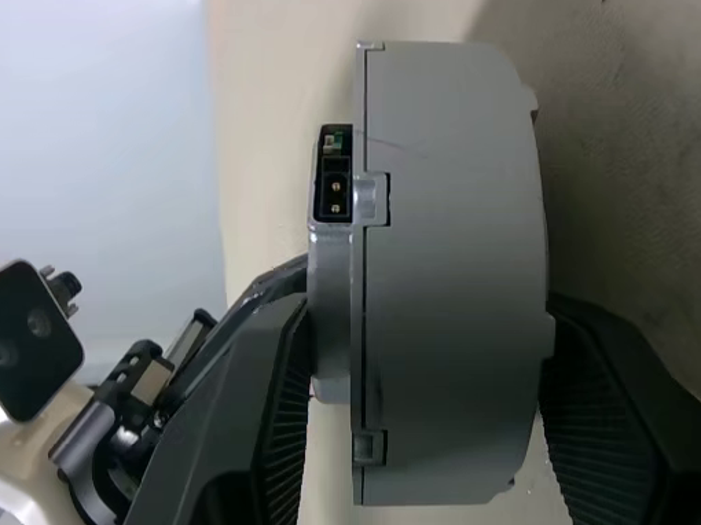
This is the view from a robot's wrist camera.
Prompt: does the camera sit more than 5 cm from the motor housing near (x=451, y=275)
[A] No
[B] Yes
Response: B

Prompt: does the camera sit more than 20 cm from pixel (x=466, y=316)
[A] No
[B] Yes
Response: A

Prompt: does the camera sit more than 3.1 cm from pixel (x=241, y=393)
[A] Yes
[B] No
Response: A

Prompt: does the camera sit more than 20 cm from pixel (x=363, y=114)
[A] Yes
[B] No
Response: B

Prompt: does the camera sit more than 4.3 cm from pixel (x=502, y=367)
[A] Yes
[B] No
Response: A

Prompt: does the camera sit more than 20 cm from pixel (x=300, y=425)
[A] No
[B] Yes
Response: A

